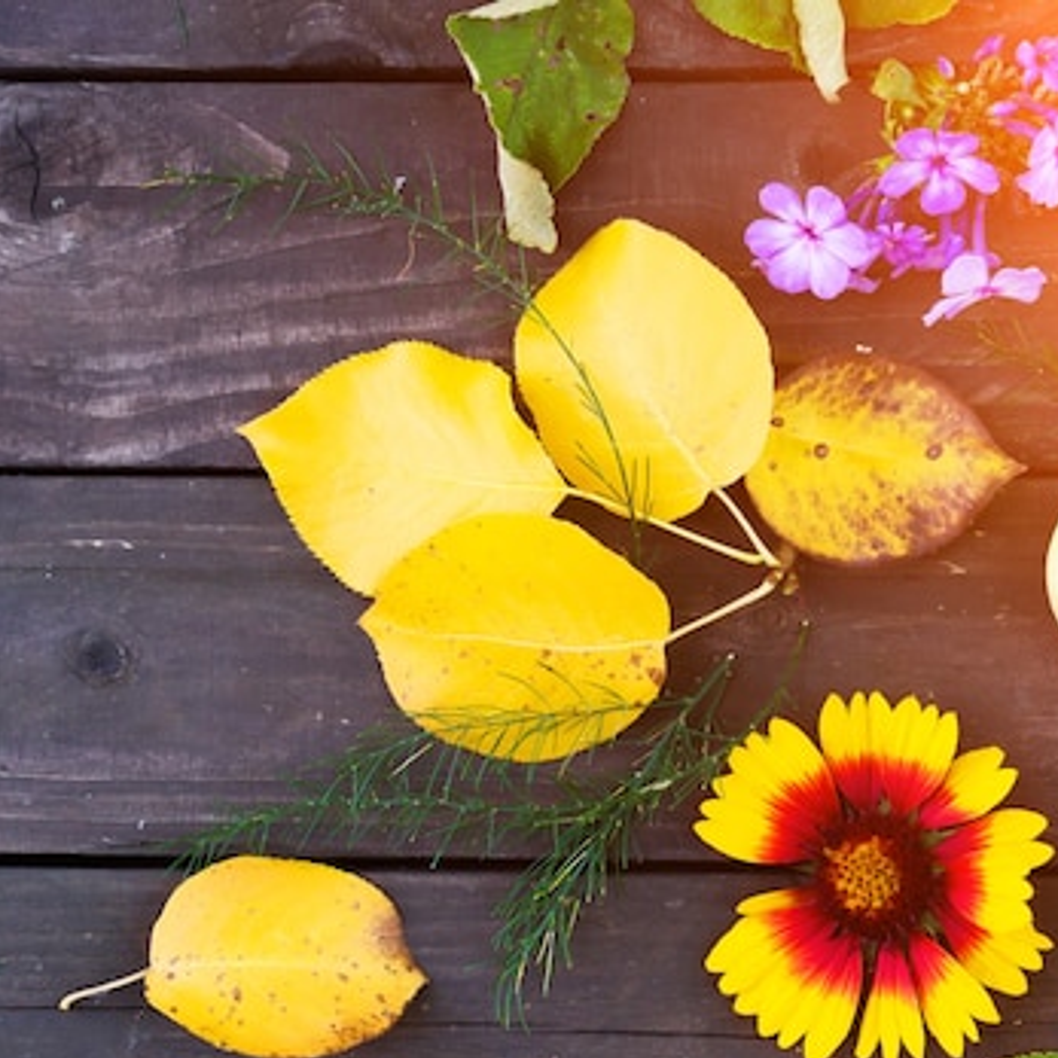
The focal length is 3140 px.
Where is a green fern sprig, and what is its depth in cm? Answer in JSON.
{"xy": [501, 815], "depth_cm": 63.3}
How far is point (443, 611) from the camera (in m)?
0.61
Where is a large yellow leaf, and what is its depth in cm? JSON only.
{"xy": [397, 455], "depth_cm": 61.4}
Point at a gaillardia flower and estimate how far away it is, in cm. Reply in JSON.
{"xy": [876, 882], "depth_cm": 62.1}
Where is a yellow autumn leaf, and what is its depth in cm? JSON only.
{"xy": [278, 958], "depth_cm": 62.5}
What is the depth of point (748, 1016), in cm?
63.7
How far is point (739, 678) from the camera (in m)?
0.63
